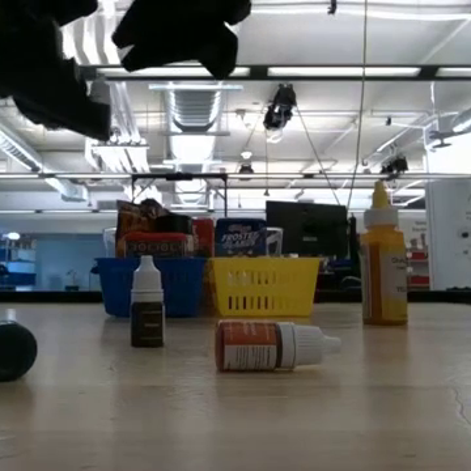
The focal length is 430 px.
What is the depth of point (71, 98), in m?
0.303
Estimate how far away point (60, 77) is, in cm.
30.1
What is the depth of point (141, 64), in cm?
33.0
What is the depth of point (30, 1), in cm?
30.5
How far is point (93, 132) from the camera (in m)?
0.333
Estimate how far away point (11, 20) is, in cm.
27.9
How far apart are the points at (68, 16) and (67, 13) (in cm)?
0.4
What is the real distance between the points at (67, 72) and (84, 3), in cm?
8.6
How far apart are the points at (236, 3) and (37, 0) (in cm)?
14.9
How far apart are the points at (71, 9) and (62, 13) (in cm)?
0.8
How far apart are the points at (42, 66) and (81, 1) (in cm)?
8.1
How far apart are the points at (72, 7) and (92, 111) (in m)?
0.104
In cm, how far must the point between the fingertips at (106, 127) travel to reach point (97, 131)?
1.3
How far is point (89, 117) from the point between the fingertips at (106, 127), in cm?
1.9
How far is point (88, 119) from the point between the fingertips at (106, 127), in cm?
1.9
